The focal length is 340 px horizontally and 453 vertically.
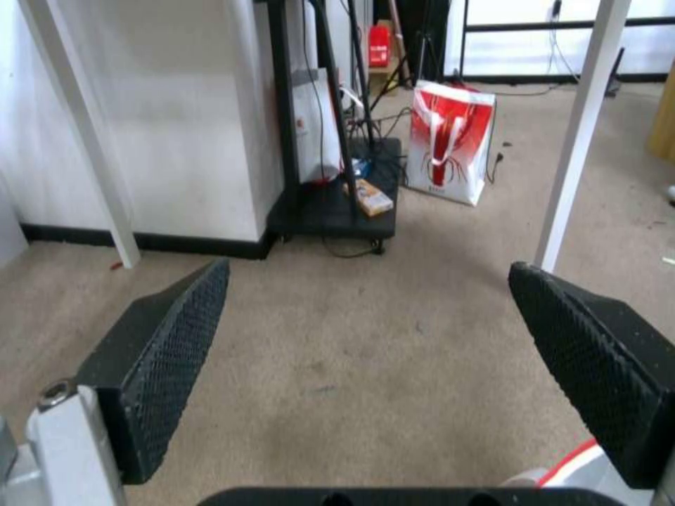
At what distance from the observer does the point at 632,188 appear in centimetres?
129.7

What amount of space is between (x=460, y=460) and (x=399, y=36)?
7.601ft

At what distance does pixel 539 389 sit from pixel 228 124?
875 mm

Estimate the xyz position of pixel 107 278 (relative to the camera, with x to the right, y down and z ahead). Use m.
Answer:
(-0.706, 0.053, 1.049)

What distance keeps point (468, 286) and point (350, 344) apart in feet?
1.205

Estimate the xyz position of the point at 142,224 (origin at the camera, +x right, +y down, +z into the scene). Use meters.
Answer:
(-0.633, -0.076, 1.108)

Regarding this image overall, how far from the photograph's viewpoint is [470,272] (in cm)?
98.6

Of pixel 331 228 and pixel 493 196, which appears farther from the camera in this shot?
pixel 493 196

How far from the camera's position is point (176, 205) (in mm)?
1054

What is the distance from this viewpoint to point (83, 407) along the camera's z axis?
6.1 cm

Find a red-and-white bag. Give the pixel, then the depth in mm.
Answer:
[450,141], 1188 mm

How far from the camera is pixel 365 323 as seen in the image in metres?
0.863

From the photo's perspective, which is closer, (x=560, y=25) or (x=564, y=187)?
(x=564, y=187)

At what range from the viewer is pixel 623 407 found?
0.074 meters

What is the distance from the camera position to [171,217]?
1.076m

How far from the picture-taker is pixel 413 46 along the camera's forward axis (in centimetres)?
249.3

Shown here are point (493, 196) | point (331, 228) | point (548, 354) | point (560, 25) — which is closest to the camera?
point (548, 354)

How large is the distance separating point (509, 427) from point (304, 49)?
1010 millimetres
